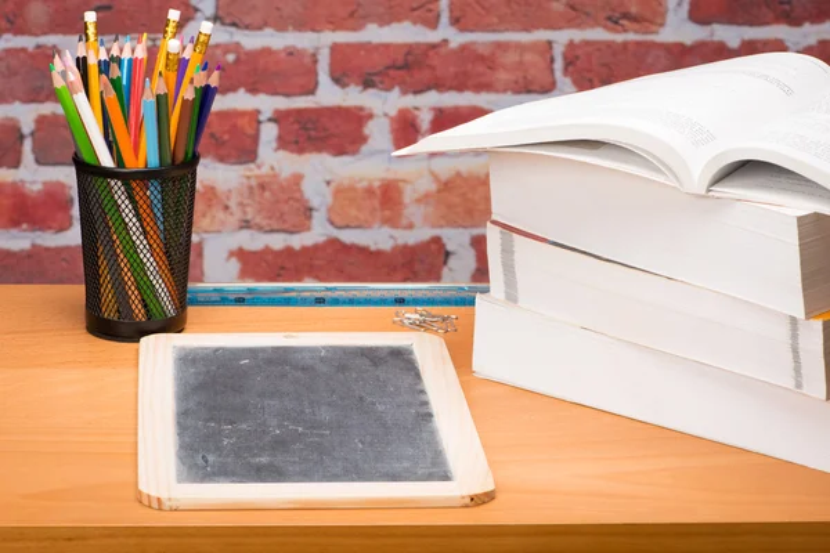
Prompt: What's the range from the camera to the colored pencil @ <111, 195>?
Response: 44.8 in

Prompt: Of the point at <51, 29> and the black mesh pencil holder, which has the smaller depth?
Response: the black mesh pencil holder

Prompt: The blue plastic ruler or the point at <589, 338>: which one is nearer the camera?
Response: the point at <589, 338>

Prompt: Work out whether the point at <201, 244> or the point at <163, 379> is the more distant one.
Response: the point at <201, 244>

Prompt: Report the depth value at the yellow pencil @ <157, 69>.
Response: 45.0 in

